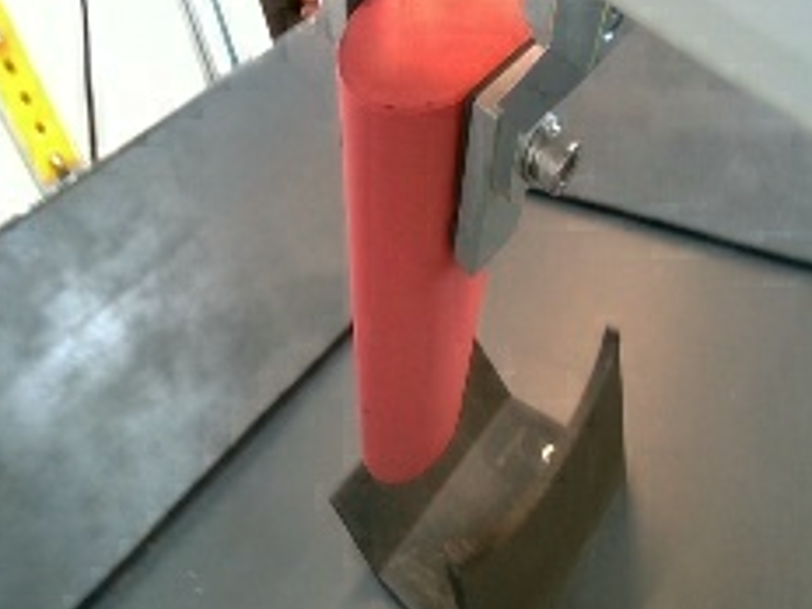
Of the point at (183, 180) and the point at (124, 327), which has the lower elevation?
point at (124, 327)
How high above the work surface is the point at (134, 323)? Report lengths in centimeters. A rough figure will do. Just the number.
8
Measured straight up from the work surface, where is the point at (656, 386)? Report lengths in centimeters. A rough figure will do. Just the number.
0
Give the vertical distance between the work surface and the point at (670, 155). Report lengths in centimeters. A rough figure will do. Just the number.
3
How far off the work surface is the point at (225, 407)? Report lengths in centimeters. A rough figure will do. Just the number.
2
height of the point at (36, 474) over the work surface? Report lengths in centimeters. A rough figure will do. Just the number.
6
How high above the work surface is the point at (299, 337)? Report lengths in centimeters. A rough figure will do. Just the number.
2
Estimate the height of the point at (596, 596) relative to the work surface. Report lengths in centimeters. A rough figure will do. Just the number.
0
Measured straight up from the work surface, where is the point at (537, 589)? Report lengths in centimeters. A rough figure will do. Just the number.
2
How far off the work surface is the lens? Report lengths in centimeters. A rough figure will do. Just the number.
26
